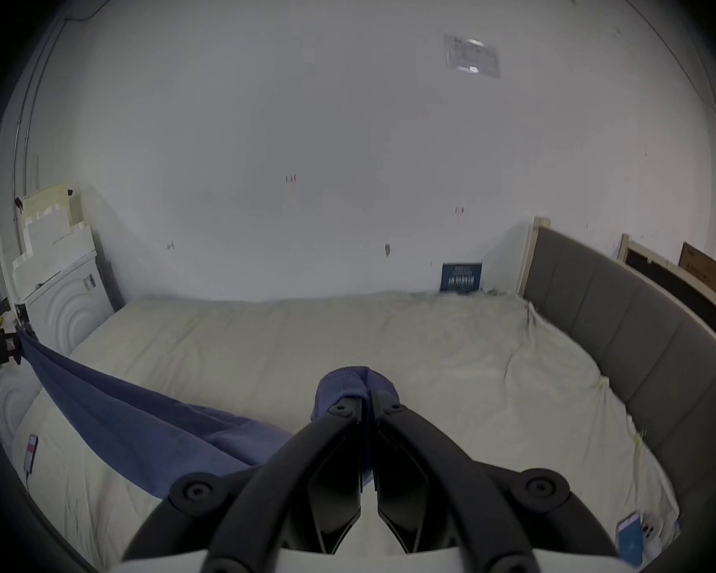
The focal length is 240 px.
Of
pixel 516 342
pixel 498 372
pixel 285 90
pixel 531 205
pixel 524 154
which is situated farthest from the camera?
pixel 531 205

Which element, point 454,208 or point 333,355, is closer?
point 333,355

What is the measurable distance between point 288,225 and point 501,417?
880 millimetres

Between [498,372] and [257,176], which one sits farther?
[257,176]

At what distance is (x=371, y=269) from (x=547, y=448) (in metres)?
0.801

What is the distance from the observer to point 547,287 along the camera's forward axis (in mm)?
670

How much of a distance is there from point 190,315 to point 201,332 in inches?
6.90

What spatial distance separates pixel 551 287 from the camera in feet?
2.125

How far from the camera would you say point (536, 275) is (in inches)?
29.06

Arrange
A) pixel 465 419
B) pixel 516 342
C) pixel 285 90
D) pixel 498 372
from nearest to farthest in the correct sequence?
pixel 465 419 < pixel 498 372 < pixel 516 342 < pixel 285 90

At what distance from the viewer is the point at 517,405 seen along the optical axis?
39.8 centimetres

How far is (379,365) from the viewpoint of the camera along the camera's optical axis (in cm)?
57.5

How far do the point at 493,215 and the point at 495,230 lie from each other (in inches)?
2.43

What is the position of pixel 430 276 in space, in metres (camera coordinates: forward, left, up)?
(0.928, -0.292, 0.041)

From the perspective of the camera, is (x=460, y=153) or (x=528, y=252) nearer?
(x=460, y=153)

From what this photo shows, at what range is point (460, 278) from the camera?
36.51 inches

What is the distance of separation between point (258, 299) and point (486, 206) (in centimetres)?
101.3

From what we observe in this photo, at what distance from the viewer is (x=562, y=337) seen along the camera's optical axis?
0.513 meters

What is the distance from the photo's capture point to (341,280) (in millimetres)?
939

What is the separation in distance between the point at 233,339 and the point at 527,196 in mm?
1221

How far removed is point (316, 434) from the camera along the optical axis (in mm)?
70

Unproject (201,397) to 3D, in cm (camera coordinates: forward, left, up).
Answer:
(47.2, 39.5, -27.5)

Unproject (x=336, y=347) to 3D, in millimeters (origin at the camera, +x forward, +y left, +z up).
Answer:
(649, 60, -170)
